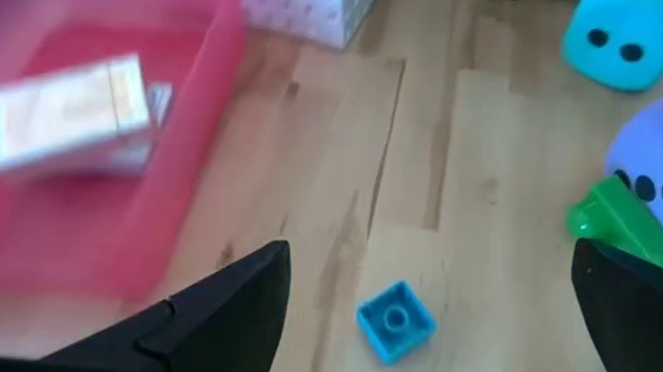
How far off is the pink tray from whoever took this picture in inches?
about 15.2 in
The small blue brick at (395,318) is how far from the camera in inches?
about 10.0 in
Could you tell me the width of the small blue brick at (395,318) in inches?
about 1.4 in
